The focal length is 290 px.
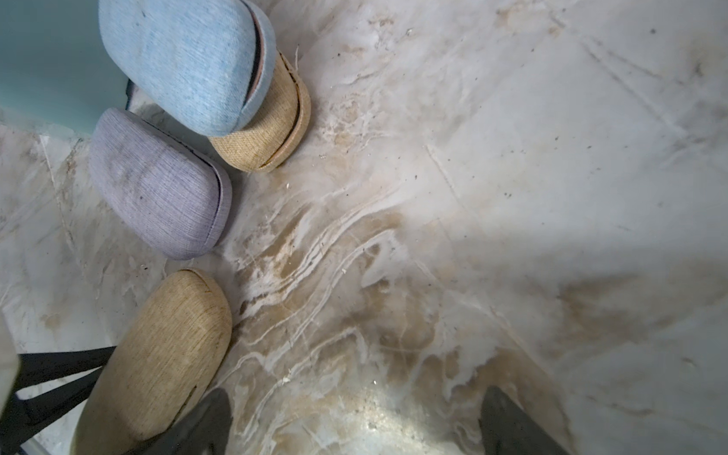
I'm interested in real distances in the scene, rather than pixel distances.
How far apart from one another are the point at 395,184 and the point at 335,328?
75 millimetres

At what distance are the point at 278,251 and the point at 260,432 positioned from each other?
9.5 centimetres

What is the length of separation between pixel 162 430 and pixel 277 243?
113 mm

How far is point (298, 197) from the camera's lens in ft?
0.56

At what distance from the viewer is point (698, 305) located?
0.321 feet

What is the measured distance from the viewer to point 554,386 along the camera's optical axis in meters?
0.11

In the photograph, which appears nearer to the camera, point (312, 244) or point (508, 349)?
point (508, 349)

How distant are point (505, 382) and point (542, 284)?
0.04m

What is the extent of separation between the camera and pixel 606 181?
113 millimetres

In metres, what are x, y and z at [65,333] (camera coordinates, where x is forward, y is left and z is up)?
(0.255, 0.275, -0.091)

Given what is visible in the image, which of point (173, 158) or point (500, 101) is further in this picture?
point (173, 158)

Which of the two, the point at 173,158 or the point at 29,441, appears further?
the point at 29,441

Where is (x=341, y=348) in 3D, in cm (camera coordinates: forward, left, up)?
(14.5, 1.1, -5.8)

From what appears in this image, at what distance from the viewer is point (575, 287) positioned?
0.366 feet

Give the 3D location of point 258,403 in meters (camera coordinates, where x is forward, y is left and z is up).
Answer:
(0.161, 0.061, -0.094)

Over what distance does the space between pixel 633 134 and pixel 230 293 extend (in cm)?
21.1

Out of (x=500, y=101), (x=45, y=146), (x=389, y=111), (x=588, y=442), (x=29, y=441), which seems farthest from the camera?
(x=45, y=146)

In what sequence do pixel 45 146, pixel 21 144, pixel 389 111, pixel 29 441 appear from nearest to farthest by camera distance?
pixel 389 111, pixel 29 441, pixel 45 146, pixel 21 144

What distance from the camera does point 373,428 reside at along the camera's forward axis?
133mm

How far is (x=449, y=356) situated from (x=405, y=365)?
2.0cm

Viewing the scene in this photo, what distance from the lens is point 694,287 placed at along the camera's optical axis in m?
0.10

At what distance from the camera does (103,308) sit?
0.776 ft

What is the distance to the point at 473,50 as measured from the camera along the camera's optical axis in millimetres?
142
